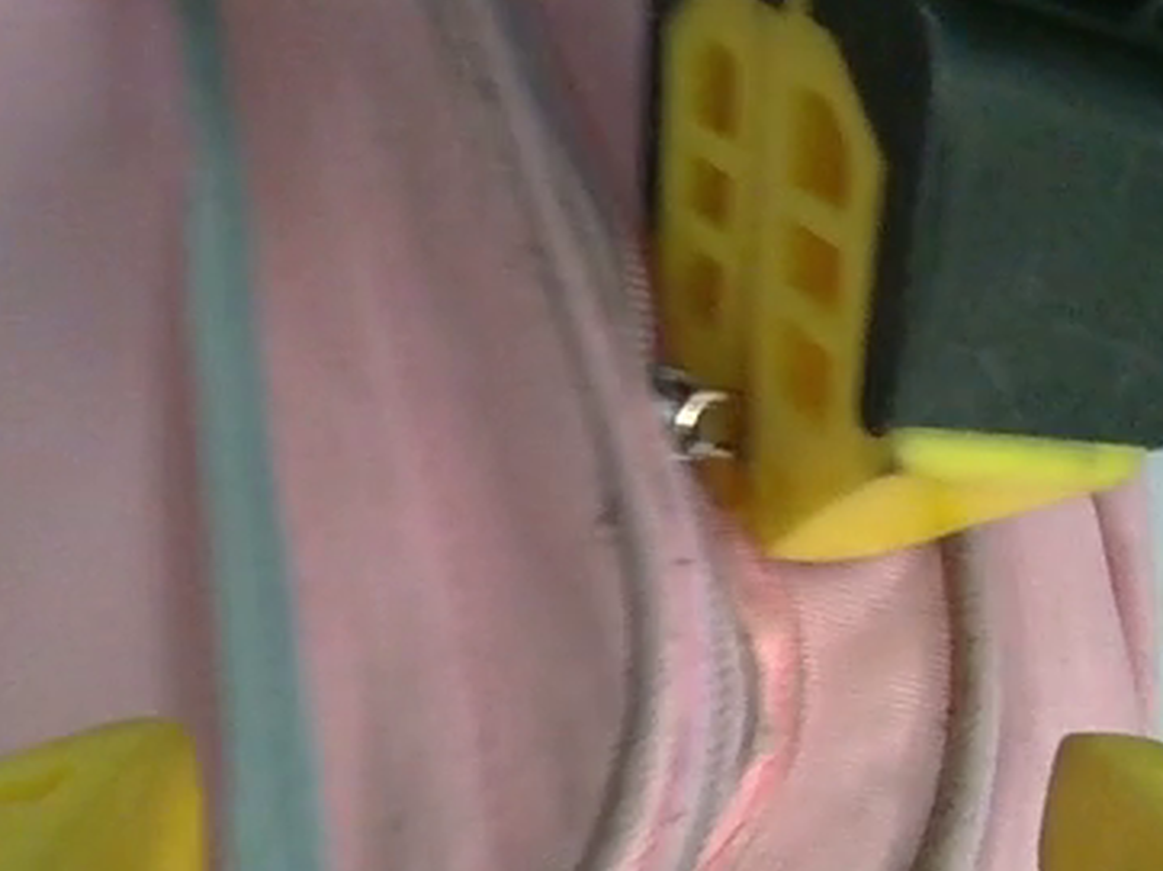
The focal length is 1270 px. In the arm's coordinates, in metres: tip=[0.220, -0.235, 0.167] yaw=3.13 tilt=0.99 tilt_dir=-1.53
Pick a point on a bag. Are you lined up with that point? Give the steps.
Bag: pixel (608, 805)
Going straight down, the gripper lands at: (642, 844)
Gap right in the image ≈ -0.003 m
Gap up in the image ≈ 0.003 m
Image right, in the arm's axes = (cos(yaw), sin(yaw)) = (cos(3.13), sin(3.13)) = (-1.000, 0.012)
Image up, in the arm's axes = (-sin(yaw), cos(yaw)) = (-0.012, -1.000)
Move = gap right × image right + gap up × image up = -0.003 × (-1.000, 0.012) + 0.003 × (-0.012, -1.000) = (0.003, -0.003) m
Target = tip + move = (0.220, -0.235) + (0.003, -0.003) = (0.223, -0.238) m
Distance to move = √(0.003² + (-0.003)²) = 0.004 m
Lined up (within 0.02 m)? 0.004 < 0.02, so yes
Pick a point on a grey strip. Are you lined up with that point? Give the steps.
Grey strip: pixel (271, 772)
Going straight down, the gripper lands at: (642, 844)
Gap right in the image ≈ -0.038 m
Gap up in the image ≈ 0.008 m
Image right, in the arm's axes = (cos(yaw), sin(yaw)) = (cos(3.13), sin(3.13)) = (-1.000, 0.012)
Image up, in the arm's axes = (-sin(yaw), cos(yaw)) = (-0.012, -1.000)
Move = gap right × image right + gap up × image up = -0.038 × (-1.000, 0.012) + 0.008 × (-0.012, -1.000) = (0.038, -0.008) m
Target = tip + move = (0.220, -0.235) + (0.038, -0.008) = (0.258, -0.243) m
Distance to move = √(0.038² + (-0.008)²) = 0.039 m
Lined up (within 0.02 m)? 0.039 ≥ 0.02, so no
